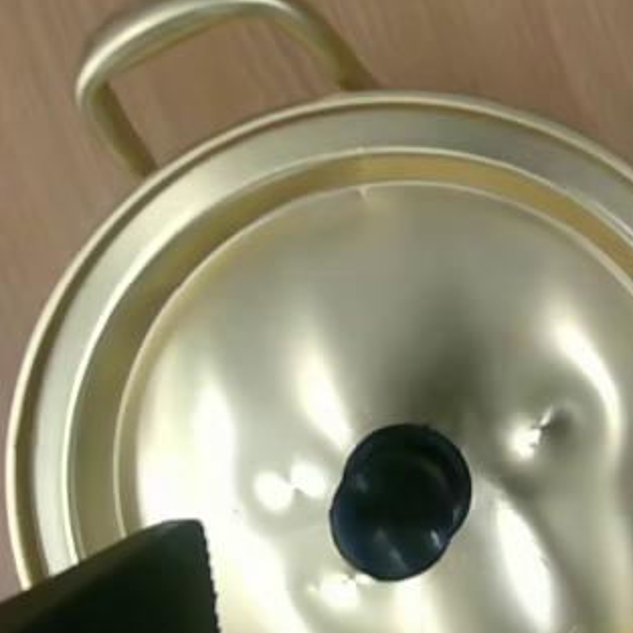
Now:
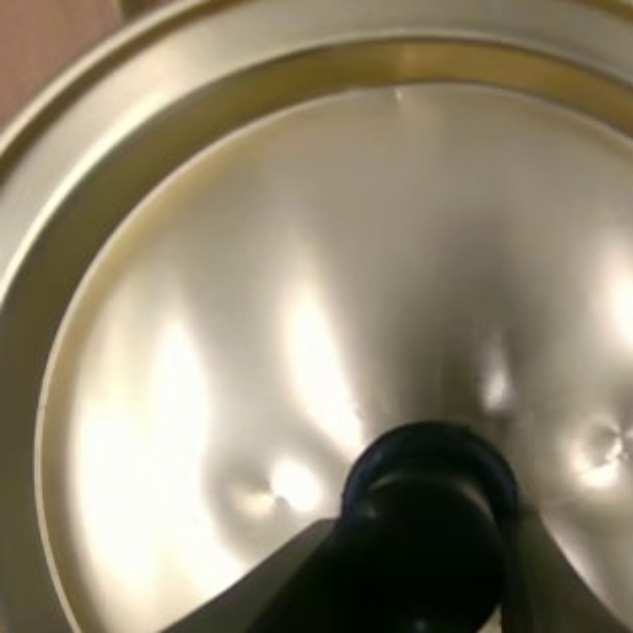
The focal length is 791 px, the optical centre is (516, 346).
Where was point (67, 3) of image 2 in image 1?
[23, 58]
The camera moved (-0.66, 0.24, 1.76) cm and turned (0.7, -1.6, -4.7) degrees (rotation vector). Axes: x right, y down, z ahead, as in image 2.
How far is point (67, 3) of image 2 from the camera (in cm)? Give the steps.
In image 1: (23, 58)
Lens distortion: too large to triangulate
Depth by eye ~ 22.2 cm
